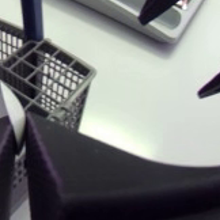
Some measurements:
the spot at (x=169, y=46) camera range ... 51.1 centimetres.
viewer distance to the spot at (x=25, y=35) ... 28.4 centimetres.
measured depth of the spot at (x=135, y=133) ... 39.0 centimetres.
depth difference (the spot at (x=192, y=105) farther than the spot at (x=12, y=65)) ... 18.4 centimetres.
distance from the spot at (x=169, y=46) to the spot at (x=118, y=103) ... 16.2 centimetres.
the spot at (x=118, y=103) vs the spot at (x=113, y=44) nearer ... The spot at (x=118, y=103).
